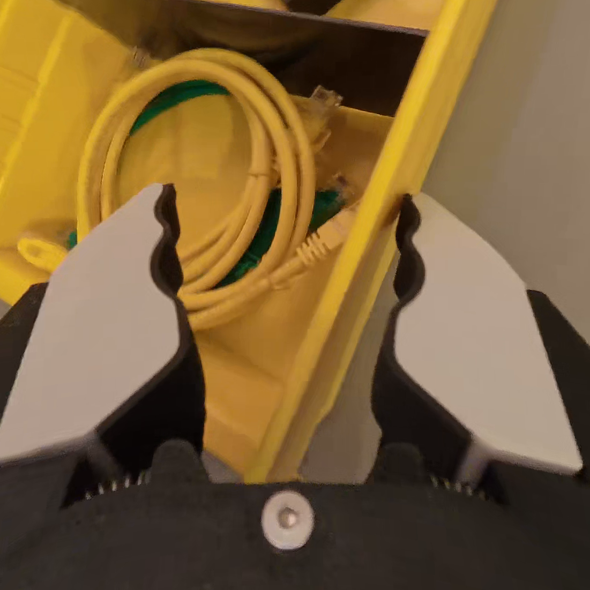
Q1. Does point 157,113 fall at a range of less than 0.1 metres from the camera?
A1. No.

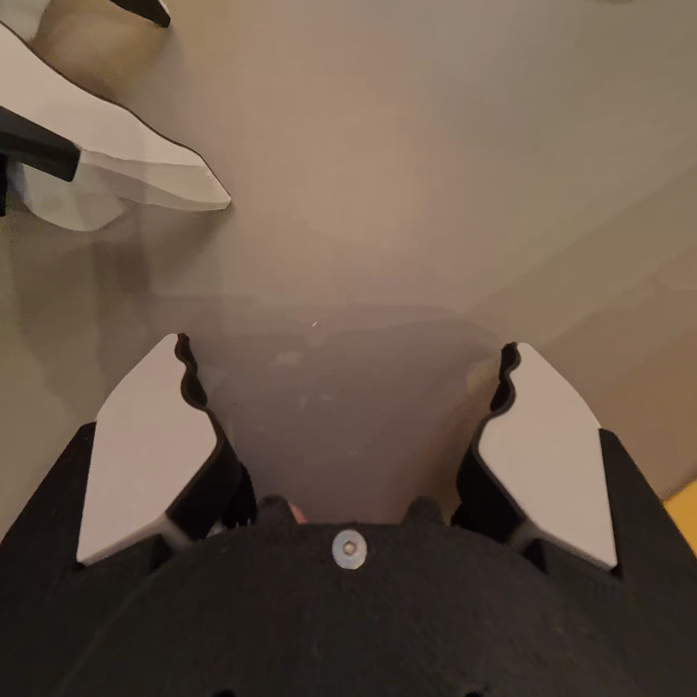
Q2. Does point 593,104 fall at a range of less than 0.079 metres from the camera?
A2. No.

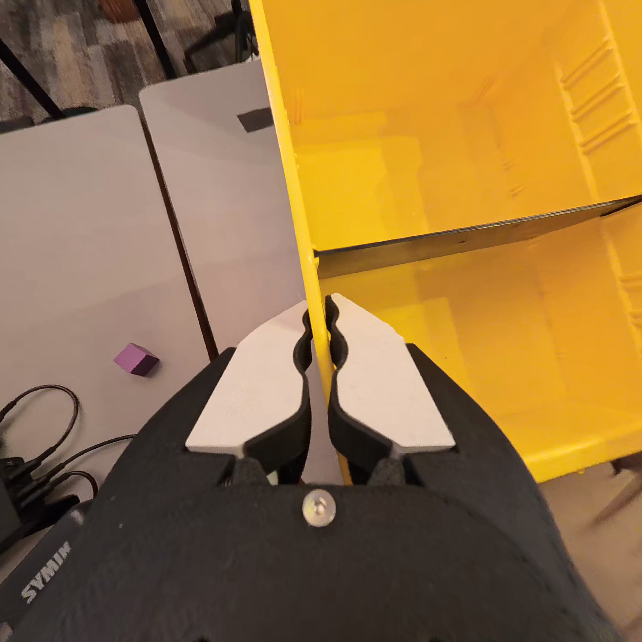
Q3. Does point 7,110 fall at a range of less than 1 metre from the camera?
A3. No.

